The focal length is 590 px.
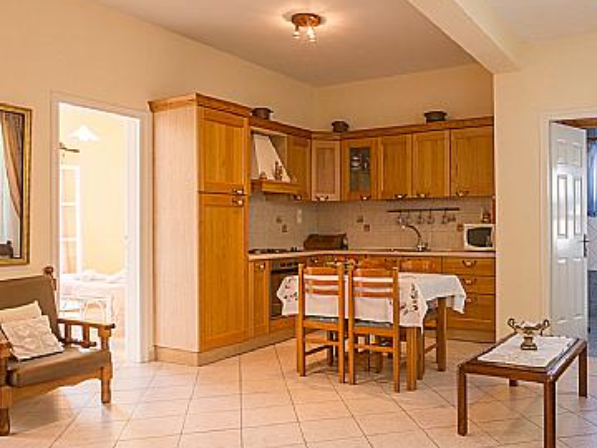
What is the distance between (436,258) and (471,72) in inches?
87.2

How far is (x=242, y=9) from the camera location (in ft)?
16.9

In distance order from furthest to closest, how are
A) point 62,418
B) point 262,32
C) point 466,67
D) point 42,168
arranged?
1. point 466,67
2. point 262,32
3. point 42,168
4. point 62,418

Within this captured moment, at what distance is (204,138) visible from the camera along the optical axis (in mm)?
5479

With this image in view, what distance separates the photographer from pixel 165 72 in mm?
5759

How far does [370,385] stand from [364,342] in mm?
345

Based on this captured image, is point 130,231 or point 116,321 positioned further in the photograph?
point 116,321

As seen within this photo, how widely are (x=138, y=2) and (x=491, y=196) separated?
3929mm

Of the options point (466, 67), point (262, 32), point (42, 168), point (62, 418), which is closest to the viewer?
point (62, 418)

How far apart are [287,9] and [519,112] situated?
2295 millimetres

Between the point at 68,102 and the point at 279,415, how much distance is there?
296 centimetres

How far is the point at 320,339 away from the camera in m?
4.90

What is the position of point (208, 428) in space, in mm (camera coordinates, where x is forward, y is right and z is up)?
(3674, -528, -1239)

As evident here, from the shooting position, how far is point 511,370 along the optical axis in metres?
3.13

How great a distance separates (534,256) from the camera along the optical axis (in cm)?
528

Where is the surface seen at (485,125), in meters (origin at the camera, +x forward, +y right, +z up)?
(6.29, 2.05, 1.08)

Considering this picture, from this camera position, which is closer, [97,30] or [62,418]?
[62,418]

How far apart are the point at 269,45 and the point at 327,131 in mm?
1658

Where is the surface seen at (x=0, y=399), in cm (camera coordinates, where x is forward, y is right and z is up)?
(373, -171, -103)

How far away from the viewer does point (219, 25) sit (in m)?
5.58

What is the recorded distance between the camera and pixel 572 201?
5716 mm

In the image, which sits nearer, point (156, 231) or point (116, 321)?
point (156, 231)

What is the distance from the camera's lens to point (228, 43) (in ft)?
20.1
